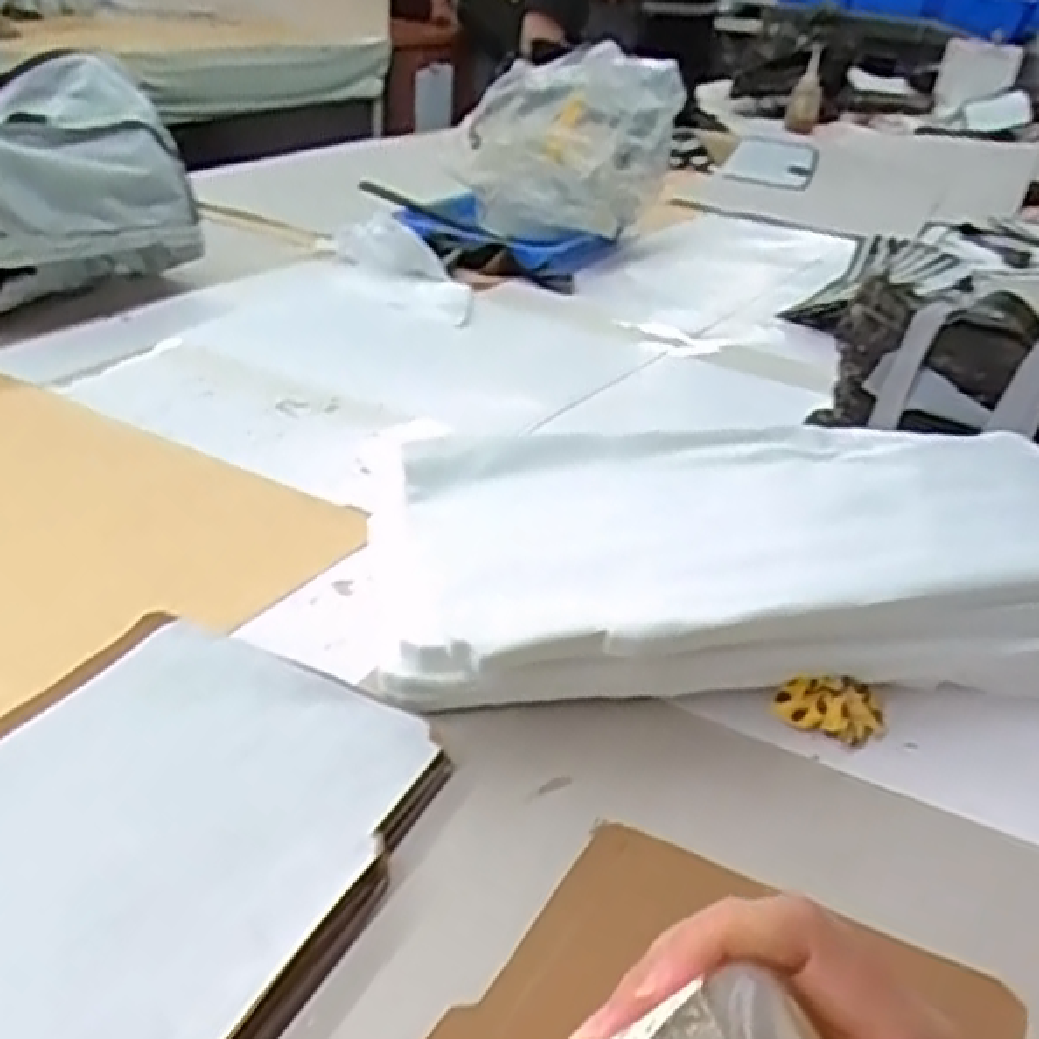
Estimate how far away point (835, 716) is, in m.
0.531
